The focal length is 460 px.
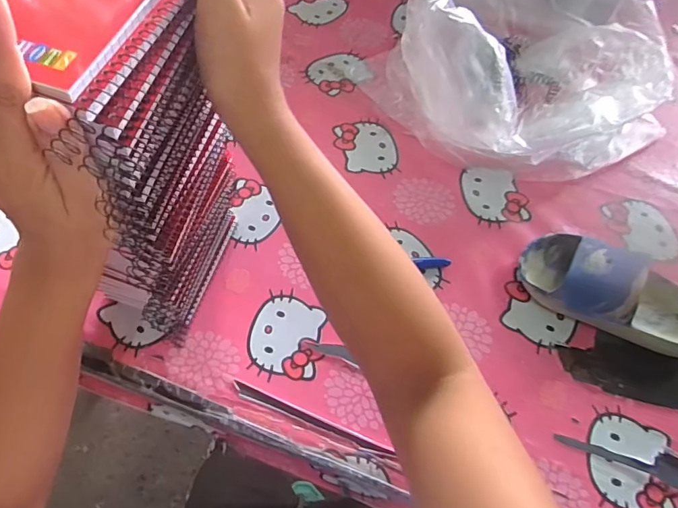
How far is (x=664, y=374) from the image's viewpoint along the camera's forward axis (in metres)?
0.47

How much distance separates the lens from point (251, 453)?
44.8cm

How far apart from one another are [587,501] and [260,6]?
1.475ft

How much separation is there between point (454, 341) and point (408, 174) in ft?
1.02

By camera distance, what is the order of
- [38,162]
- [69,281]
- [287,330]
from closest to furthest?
[38,162], [69,281], [287,330]

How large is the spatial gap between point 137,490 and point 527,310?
1048 mm

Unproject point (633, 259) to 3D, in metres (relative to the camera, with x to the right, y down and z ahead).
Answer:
(0.266, 0.006, 0.451)

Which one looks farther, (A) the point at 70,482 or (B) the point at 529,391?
(A) the point at 70,482

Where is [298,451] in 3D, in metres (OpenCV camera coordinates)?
(-0.036, 0.171, 0.391)

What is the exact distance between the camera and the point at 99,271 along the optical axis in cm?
27.2

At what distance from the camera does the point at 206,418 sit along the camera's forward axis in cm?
40.3

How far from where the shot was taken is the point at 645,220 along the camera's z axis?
0.56 m

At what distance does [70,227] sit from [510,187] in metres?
0.48

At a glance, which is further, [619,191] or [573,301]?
[619,191]

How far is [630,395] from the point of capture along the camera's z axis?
452 mm

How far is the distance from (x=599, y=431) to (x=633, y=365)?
0.284 feet

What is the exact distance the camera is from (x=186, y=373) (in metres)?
0.41

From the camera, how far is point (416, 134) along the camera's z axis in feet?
1.92

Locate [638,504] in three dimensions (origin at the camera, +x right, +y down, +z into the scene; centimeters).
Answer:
(24.5, 20.8, 40.1)

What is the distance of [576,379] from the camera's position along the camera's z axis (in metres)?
0.45

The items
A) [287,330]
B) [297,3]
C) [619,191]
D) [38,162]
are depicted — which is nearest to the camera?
[38,162]

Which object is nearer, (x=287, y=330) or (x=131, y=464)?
(x=287, y=330)

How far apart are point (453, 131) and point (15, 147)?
0.46 metres
